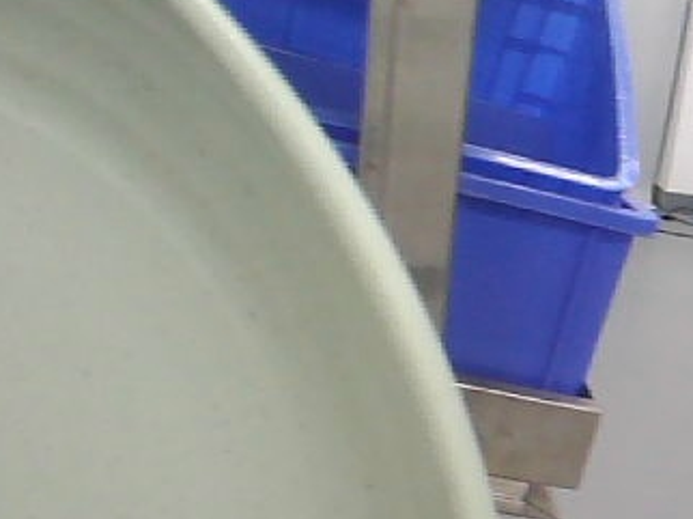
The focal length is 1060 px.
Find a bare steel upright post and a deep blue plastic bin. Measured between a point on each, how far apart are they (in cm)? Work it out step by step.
Bare steel upright post: at (425, 41), depth ≈ 61.9 cm
Deep blue plastic bin: at (539, 130), depth ≈ 101.9 cm
Difference across the image ≈ 8.3 cm
Depth difference = 101.9 − 61.9 = 40.0 cm
Total distance = √(difference across the image² + depth difference²) = √(8.3² + 40.0²) = 40.9 cm
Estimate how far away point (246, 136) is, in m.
0.117
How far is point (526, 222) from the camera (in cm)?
73.3
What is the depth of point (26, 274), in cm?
15.1
